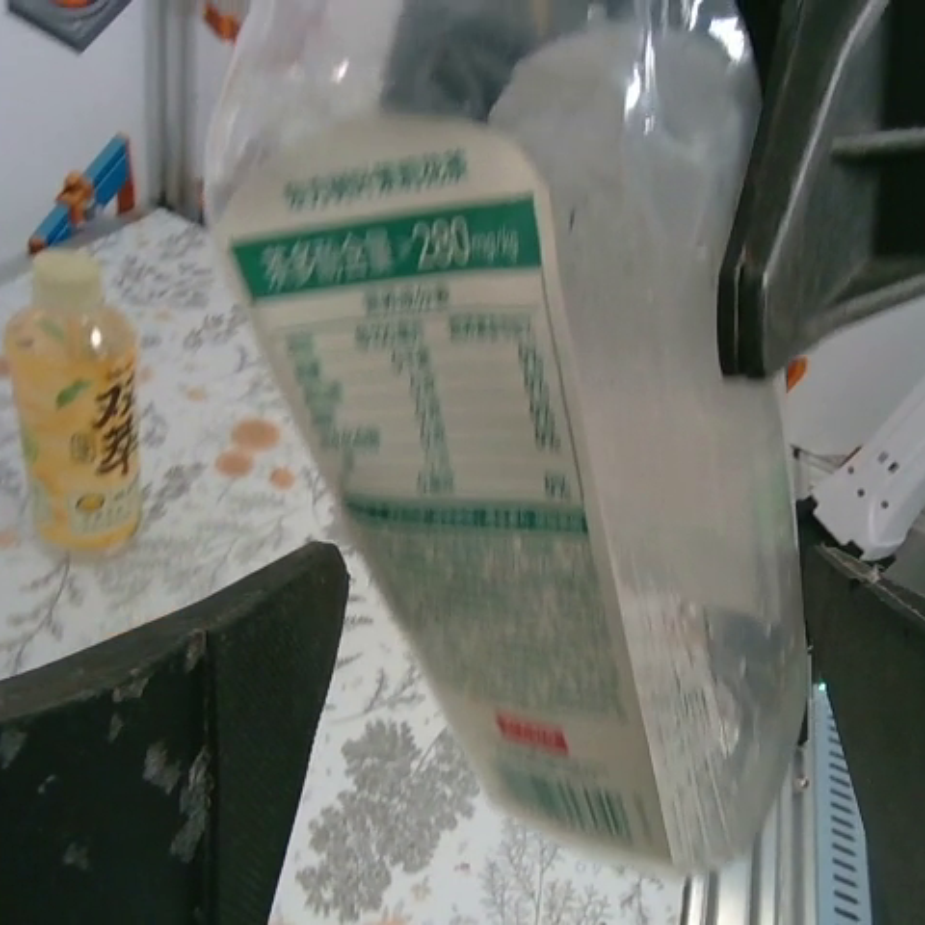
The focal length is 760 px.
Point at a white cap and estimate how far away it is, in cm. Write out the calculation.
Pixel: (64, 278)
Edge pixels: (68, 251), (68, 309)
Size in pixels = 309 - 251 = 58 px
Actual size ≈ 3.2 cm
Distance from the camera = focal length * actual size / size in pixels = 760 * 3.2 / 58 = 41.9 cm
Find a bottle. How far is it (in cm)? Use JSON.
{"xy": [68, 347], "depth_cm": 39.9}
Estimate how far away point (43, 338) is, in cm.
39.7
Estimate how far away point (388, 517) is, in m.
0.107
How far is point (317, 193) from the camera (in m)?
0.087
